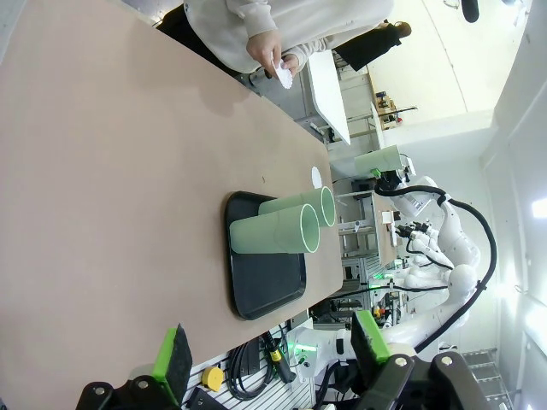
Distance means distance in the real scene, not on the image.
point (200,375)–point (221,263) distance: 31 centimeters
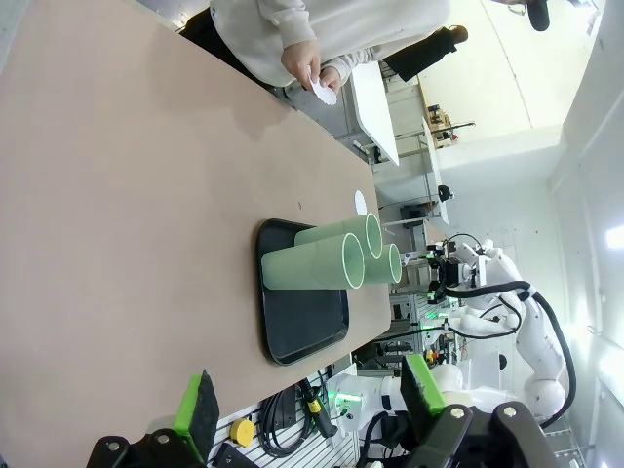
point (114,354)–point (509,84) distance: 553 centimeters
